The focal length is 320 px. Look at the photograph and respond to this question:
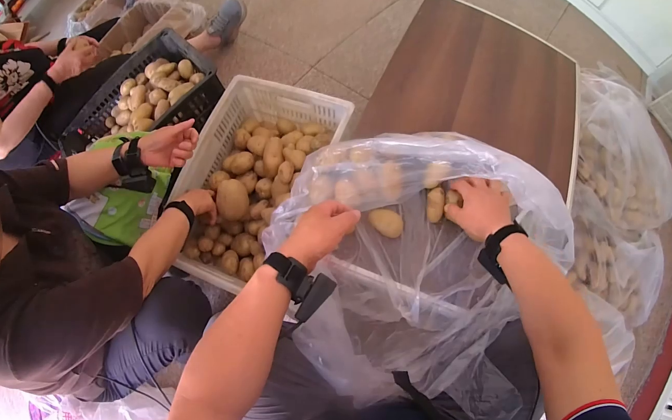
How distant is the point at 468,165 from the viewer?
1.676ft

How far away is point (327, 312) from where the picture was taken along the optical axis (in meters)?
0.542

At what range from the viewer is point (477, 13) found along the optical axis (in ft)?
2.548

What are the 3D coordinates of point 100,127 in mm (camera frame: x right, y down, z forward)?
(-777, -305, 821)

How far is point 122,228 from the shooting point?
581 mm

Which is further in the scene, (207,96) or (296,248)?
(207,96)

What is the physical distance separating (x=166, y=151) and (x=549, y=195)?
2.196 feet

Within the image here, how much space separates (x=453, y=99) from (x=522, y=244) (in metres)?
0.427

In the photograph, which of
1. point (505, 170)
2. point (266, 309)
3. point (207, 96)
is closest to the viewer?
point (266, 309)

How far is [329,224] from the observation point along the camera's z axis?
435 millimetres

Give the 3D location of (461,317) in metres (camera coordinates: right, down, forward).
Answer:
(0.244, 0.205, 0.557)

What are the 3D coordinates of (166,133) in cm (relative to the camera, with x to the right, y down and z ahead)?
(-30.6, -14.7, 51.0)

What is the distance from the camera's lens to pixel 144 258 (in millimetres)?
447

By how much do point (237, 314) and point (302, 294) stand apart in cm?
9.2

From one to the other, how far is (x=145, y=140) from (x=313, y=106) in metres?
0.403

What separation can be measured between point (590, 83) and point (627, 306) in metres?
0.908

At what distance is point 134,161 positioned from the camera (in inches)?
19.63

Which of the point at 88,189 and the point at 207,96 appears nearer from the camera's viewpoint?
the point at 88,189

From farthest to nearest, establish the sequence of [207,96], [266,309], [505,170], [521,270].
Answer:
[207,96] → [505,170] → [521,270] → [266,309]

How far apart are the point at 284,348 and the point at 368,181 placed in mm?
332

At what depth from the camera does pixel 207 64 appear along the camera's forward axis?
1.081 m

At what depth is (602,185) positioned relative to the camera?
0.777 meters
